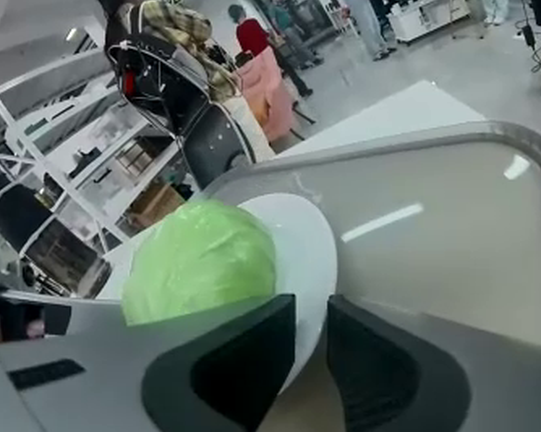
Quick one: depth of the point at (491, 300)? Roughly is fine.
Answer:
It's roughly 3 inches from the lens.
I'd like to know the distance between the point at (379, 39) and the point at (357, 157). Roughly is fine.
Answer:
Close to 130 inches.
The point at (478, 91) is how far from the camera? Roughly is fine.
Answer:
Approximately 46 inches.
